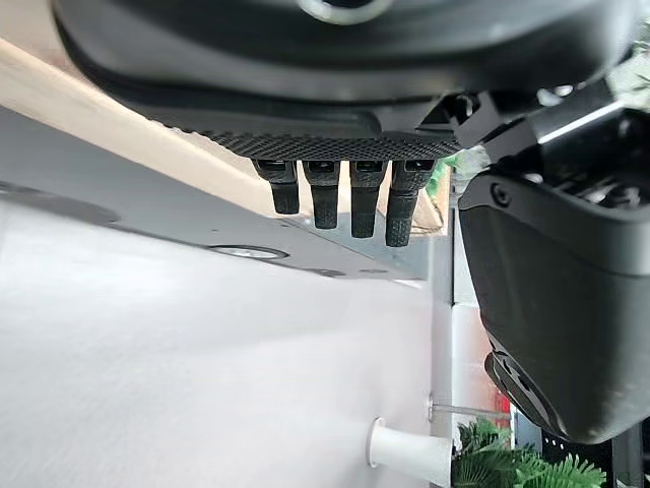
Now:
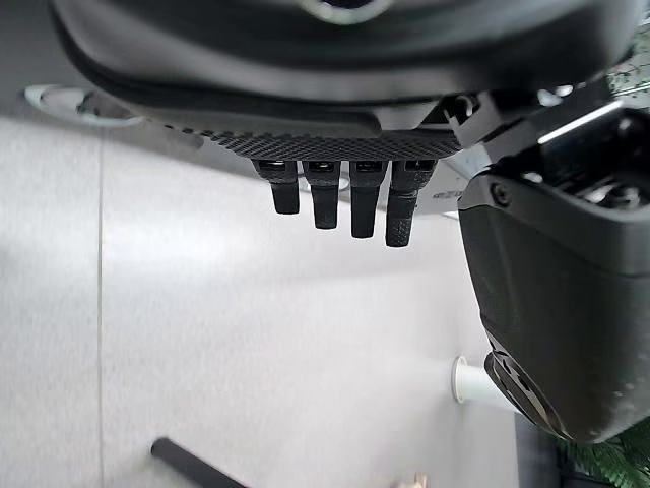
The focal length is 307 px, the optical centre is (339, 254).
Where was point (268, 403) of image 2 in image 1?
[149, 481]
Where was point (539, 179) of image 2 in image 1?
on the gripper
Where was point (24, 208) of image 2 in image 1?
out of view
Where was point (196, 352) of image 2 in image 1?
[72, 427]
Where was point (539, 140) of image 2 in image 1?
on the gripper
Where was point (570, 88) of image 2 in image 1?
on the gripper
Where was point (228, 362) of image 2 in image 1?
[108, 438]
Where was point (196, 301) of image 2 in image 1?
[83, 372]
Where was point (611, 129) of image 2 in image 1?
on the gripper
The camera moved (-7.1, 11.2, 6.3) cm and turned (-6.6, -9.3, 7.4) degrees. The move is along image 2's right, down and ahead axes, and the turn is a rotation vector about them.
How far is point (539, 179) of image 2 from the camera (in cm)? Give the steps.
In image 1: it moves with the camera, so can't triangulate
Depth by eye ≈ 5.2 cm
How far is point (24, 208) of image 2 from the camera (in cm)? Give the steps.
In image 1: out of view, so can't triangulate
Depth by eye ≈ 41.7 cm
